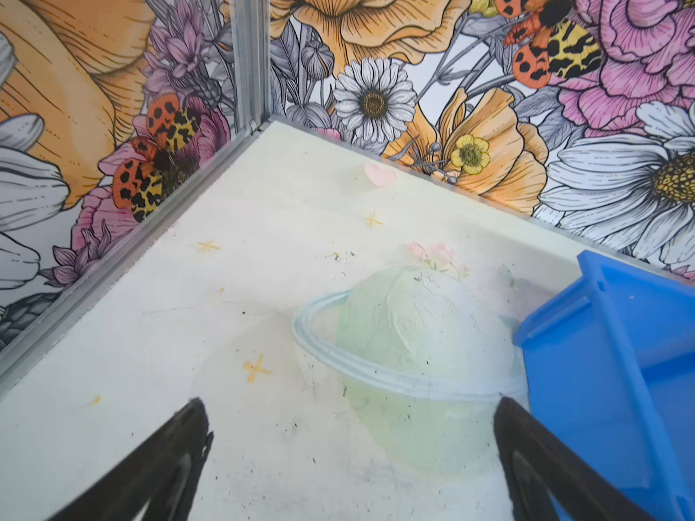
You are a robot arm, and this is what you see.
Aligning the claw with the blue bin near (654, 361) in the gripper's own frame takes 316 mm to the right and 144 mm down.
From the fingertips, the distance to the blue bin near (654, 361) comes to 382 mm.
